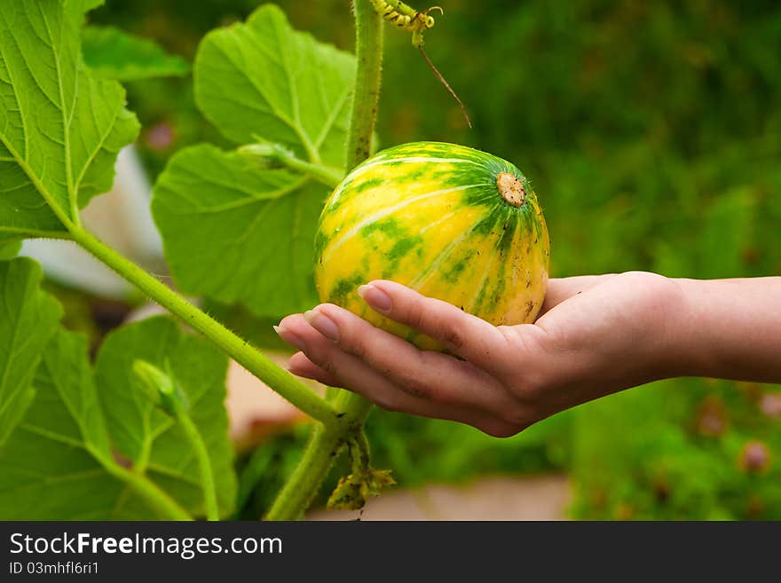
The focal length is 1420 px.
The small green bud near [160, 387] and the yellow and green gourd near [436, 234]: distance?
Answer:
My estimate is 6.7 inches.
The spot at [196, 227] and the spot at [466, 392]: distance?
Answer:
My estimate is 9.0 inches.
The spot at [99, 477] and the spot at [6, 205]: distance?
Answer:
My estimate is 8.5 inches.
